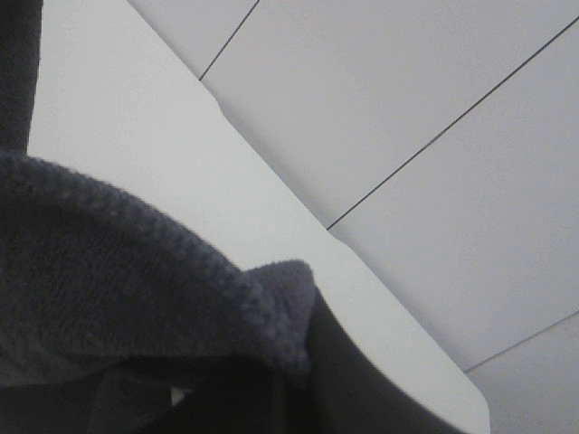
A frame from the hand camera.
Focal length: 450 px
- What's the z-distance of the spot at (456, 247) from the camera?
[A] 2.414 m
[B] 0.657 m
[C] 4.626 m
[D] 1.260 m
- [B] 0.657 m
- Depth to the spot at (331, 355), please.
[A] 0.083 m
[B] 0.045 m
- [A] 0.083 m
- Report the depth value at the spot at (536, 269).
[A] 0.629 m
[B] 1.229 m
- [A] 0.629 m
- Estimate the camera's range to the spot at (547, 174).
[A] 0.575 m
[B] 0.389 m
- [A] 0.575 m
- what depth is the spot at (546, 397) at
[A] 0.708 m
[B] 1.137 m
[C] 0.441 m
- [A] 0.708 m
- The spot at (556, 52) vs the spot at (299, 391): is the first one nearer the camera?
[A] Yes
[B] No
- [B] No
